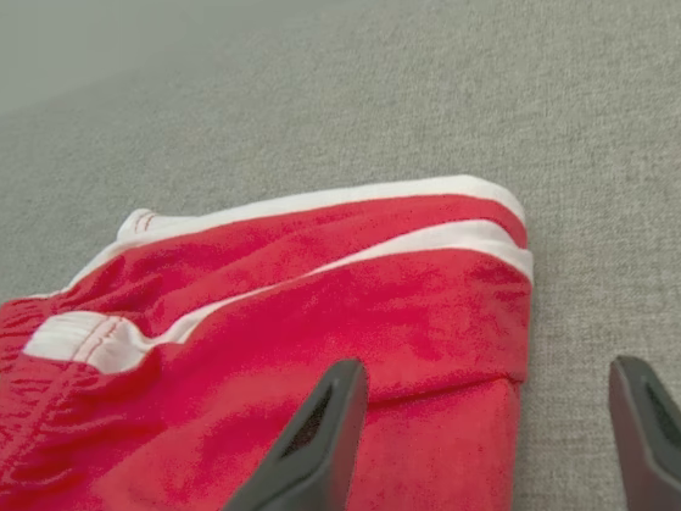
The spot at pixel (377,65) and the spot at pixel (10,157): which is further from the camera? spot at pixel (10,157)
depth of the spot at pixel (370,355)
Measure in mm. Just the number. 135
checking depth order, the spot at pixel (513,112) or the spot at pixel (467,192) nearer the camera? spot at pixel (467,192)
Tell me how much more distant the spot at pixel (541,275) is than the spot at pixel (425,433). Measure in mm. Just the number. 38
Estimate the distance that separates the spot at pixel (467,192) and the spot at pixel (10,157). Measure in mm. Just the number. 336
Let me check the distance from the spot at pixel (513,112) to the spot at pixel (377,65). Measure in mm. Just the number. 84
